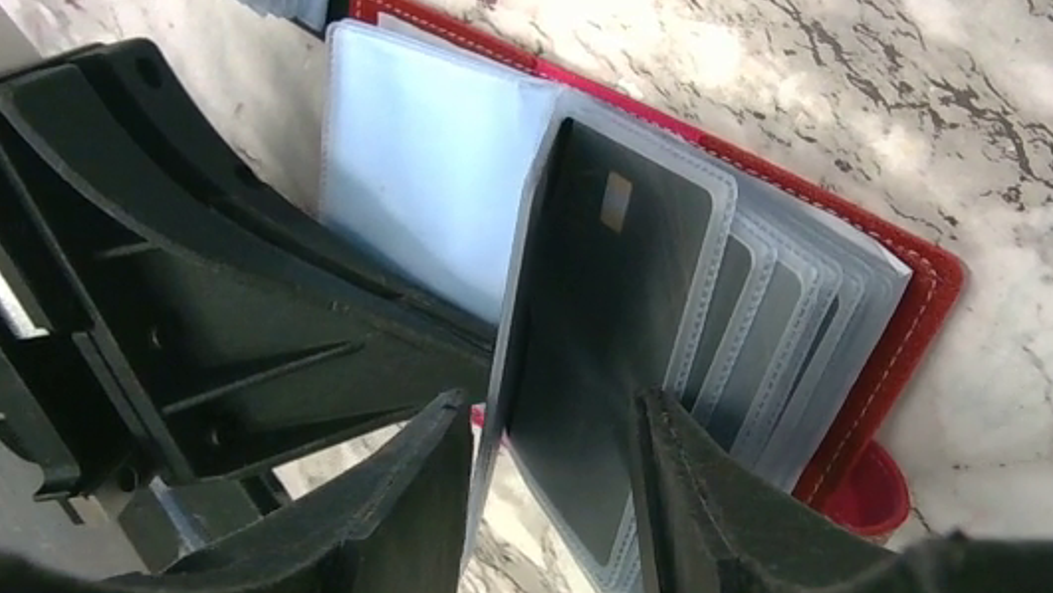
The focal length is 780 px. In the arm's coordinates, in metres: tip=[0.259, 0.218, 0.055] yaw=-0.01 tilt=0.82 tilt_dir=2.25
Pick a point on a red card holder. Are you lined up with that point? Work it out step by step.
Red card holder: pixel (849, 480)
Going straight down, the gripper lands at: (598, 384)
Offset right in the picture ≈ 0.045 m
Offset up in the picture ≈ -0.021 m
Picture right, in the arm's axes = (cos(yaw), sin(yaw)) = (cos(-0.01), sin(-0.01)) = (1.000, -0.010)
Picture up, in the arm's axes = (-sin(yaw), cos(yaw)) = (0.010, 1.000)
Move = offset right × picture right + offset up × picture up = 0.045 × (1.000, -0.010) + (-0.021) × (0.010, 1.000) = (0.045, -0.021) m
Goal = tip + move = (0.259, 0.218) + (0.045, -0.021) = (0.304, 0.197) m
Distance to move = √(0.045² + (-0.021)²) = 0.050 m
Lined up (within 0.02 m)? 0.050 ≥ 0.02, so no
